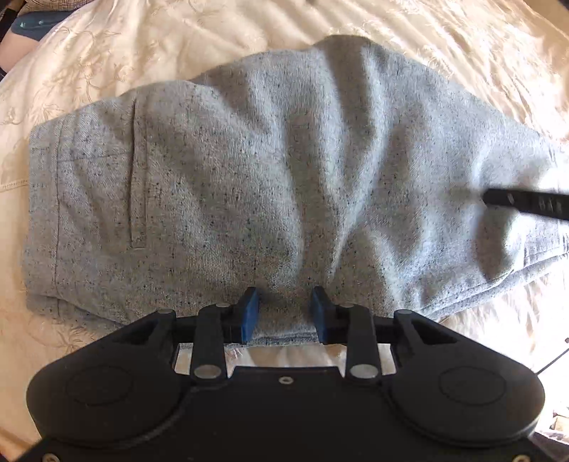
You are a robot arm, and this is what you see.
Prompt: What's the depth to the point at (77,248)? Answer in a sentence.
Response: I'd say 0.138 meters.

Prompt: Tell me the distance between the camera and the point at (313,198). Tell me briefly.
Response: Roughly 0.151 meters.

Prompt: Could you estimate how far the point at (377,194) is from the camera? Tell me briefly.
Response: Somewhere near 0.159 meters.

Prompt: Please give distance of the point at (377,194) from the point at (411,376). Tell me briefly.
Response: ~0.123 meters

